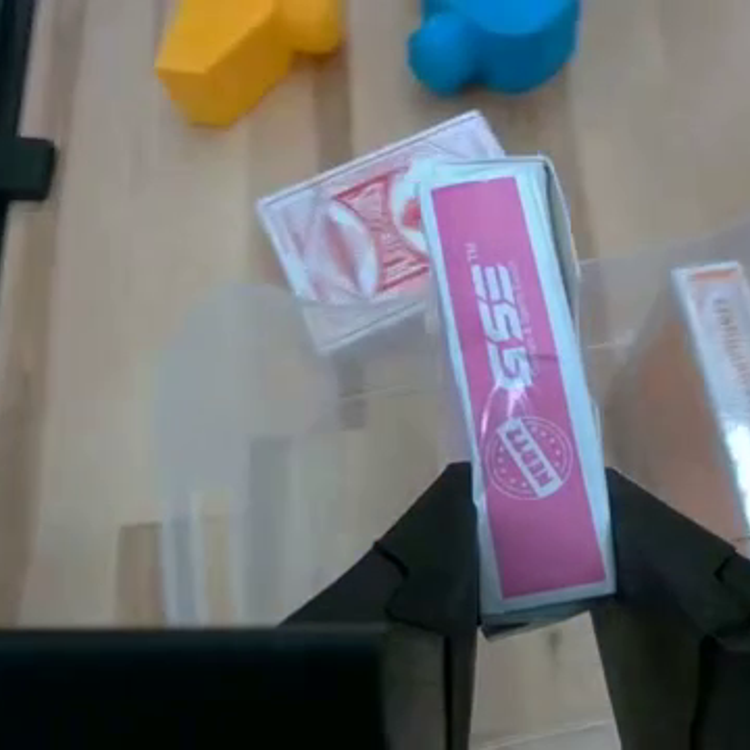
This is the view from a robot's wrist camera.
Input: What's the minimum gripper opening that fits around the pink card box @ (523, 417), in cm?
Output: Approximately 1.7 cm.
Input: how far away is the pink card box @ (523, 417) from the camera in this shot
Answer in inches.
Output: About 3.5 in.
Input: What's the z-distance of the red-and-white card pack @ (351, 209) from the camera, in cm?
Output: Approximately 24.3 cm.
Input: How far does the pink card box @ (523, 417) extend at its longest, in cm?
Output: It measures roughly 6.6 cm.
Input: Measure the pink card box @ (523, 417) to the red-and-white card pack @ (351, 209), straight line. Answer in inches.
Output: It comes to 6.8 in.
